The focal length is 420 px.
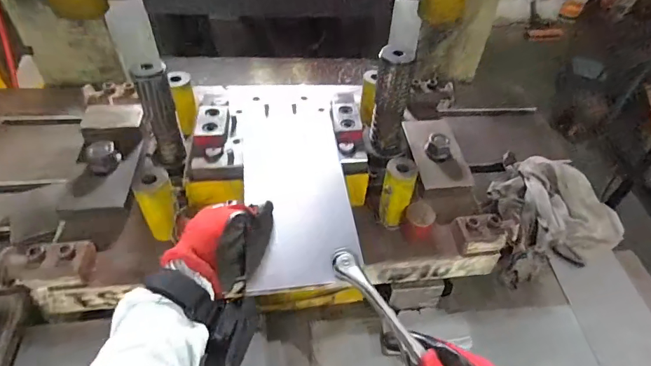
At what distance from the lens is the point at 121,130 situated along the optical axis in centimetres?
63.2

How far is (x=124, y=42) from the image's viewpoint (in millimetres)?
1009

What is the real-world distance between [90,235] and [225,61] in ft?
3.29

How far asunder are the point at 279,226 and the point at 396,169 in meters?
0.16

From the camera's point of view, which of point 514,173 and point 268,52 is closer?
point 514,173

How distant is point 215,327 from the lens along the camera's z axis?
378mm

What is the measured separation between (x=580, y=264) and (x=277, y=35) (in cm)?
182.8

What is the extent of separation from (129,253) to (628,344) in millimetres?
732

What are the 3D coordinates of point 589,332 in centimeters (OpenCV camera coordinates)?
(41.1, 23.2, 63.2)

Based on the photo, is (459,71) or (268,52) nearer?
(459,71)

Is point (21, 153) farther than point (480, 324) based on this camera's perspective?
Yes

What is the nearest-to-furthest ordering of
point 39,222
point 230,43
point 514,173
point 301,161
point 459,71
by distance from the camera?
point 301,161 → point 39,222 → point 514,173 → point 459,71 → point 230,43

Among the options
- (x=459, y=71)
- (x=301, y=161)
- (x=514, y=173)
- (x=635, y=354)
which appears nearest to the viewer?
(x=301, y=161)

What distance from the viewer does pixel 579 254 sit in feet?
2.27

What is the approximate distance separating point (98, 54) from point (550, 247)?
0.99 m

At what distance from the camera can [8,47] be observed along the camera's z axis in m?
1.09

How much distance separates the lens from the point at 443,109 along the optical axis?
2.517 ft

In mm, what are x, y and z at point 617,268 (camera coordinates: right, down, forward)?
(500, 146, 689)

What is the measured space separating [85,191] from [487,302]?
1.987ft

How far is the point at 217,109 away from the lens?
1.951ft

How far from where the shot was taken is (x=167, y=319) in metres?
0.34

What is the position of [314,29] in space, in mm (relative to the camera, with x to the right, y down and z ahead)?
(-52, -790, 2146)

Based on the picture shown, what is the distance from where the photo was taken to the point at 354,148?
56.1 cm
